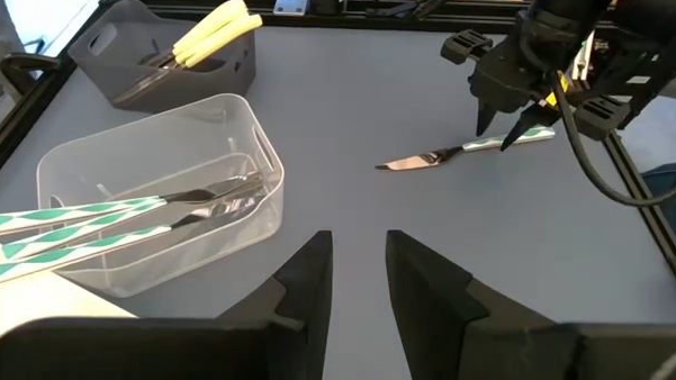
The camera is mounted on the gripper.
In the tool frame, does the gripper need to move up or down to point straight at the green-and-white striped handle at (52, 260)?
down

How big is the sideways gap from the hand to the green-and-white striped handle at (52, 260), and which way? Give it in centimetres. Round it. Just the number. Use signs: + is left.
20

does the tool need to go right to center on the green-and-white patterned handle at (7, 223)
No

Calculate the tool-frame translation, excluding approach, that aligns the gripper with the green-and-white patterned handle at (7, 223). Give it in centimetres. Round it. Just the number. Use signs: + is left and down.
24, 6

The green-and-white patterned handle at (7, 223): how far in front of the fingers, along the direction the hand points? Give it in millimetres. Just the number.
137

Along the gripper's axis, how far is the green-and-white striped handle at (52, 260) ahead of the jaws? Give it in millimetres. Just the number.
122

